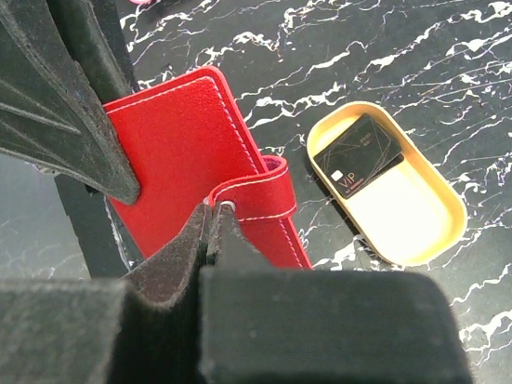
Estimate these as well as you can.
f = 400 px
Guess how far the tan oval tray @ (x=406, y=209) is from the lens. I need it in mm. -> 456 mm.
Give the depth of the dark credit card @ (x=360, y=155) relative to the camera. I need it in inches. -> Looks like 18.2 in.
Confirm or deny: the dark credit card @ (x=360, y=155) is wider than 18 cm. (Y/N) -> N.
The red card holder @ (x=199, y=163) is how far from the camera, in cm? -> About 15.3 cm.
